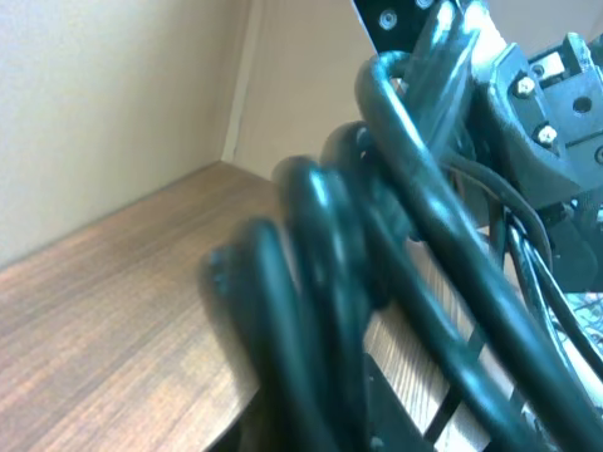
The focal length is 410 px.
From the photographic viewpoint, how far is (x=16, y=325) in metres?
0.52

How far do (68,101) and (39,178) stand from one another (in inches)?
4.52

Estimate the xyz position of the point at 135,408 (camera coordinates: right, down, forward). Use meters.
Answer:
(-0.184, 0.203, 0.462)

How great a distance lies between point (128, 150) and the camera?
727 millimetres

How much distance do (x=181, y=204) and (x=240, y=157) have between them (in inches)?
10.28

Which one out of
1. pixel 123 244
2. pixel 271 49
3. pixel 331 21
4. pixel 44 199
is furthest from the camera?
pixel 271 49

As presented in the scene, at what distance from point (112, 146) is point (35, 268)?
21.9cm

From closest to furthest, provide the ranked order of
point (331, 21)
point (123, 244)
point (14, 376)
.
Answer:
point (14, 376) < point (123, 244) < point (331, 21)

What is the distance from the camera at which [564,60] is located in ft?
0.55

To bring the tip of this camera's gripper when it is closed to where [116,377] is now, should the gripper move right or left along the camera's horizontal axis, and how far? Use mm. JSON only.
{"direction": "left", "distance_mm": 221}

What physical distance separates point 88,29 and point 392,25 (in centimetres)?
52.3

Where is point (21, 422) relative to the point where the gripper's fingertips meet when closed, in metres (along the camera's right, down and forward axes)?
(-0.285, 0.163, 0.329)

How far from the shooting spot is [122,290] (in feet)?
1.99

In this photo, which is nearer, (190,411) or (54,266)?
(190,411)

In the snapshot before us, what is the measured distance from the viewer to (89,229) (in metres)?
0.70

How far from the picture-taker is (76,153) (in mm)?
624

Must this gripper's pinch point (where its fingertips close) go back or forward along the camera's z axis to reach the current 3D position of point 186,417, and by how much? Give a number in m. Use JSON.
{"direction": "forward", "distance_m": 0.373}

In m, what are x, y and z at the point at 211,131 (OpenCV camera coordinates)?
(-0.204, -0.217, 0.949)

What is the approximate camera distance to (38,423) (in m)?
0.43

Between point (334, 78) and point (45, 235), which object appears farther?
point (334, 78)

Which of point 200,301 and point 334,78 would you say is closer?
point 200,301

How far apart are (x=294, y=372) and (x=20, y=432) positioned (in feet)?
1.58

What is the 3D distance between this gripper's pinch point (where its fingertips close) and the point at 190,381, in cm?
46.3

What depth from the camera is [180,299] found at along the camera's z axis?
24.32 inches

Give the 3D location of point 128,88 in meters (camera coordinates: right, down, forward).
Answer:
(-0.274, -0.219, 0.666)

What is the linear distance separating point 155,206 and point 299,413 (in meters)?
0.80

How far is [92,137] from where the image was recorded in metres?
0.64
